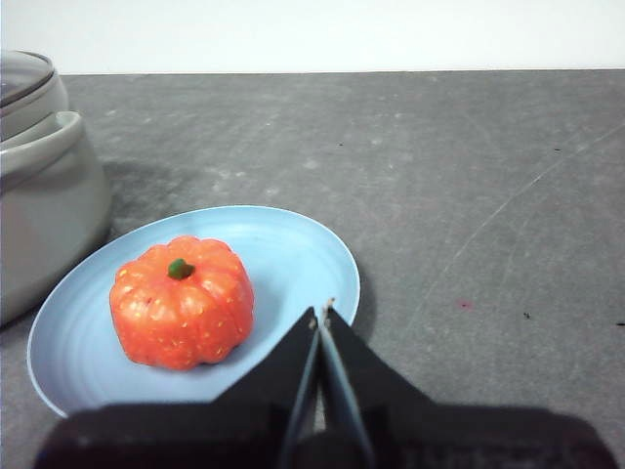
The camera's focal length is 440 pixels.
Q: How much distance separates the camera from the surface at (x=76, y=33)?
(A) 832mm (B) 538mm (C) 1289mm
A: A
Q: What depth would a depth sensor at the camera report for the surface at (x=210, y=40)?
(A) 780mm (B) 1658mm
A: A
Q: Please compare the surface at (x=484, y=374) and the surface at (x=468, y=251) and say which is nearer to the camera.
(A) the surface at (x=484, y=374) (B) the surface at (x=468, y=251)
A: A
